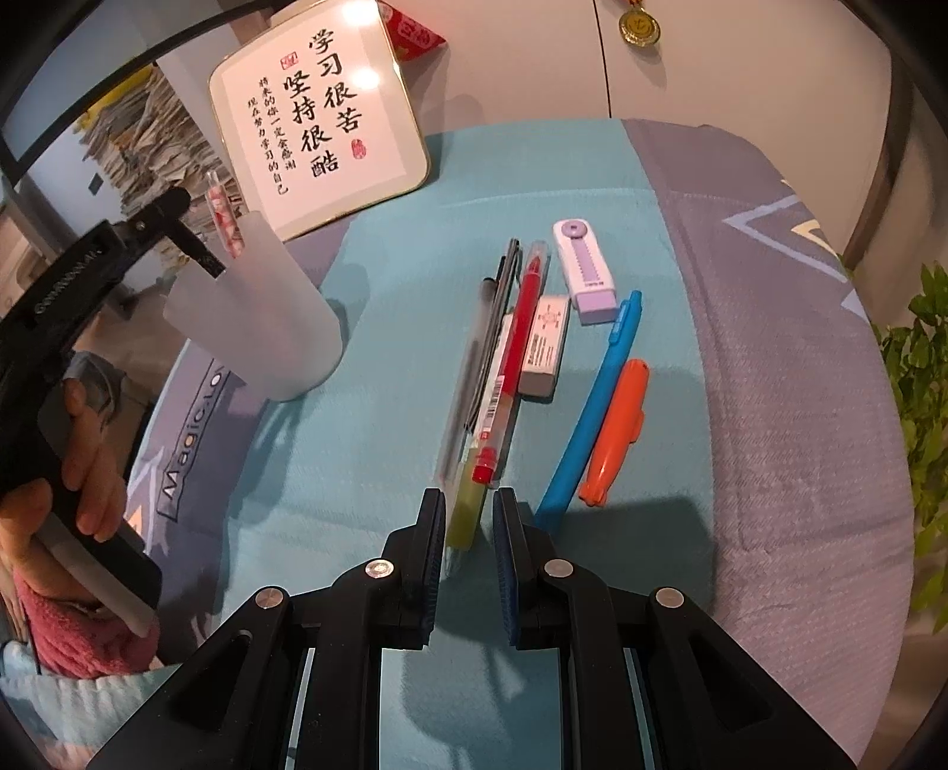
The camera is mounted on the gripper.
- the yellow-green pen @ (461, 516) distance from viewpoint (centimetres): 14.2
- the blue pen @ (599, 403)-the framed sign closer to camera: blue pen
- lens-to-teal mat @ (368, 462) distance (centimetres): 17.3
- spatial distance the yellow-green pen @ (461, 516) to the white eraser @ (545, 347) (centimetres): 8.4
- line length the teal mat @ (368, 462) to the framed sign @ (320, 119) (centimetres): 30.6
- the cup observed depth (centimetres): 16.0
